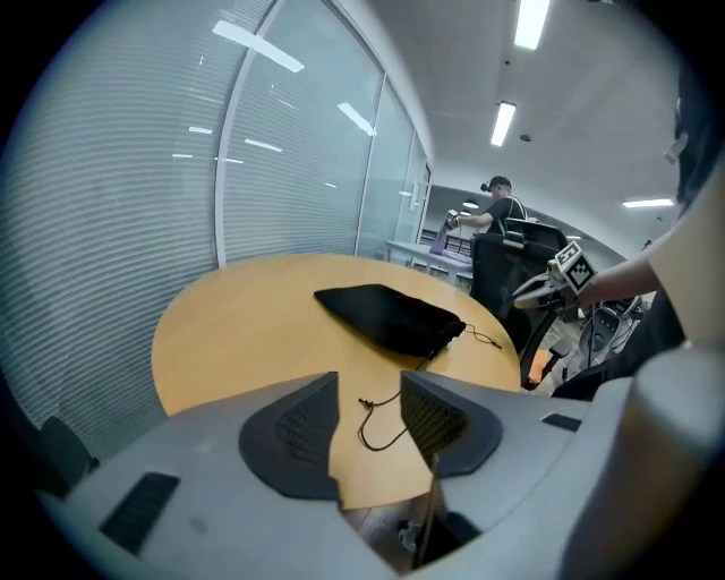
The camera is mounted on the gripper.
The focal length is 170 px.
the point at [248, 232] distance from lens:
65.4 centimetres.
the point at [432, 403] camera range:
7.9 centimetres.
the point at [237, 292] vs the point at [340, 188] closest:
The point at [237, 292].
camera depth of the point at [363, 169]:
123.1 centimetres.
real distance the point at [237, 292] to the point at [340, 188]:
100.6 centimetres.
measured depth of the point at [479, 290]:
78.2 centimetres.
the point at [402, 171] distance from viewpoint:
197.6 centimetres.
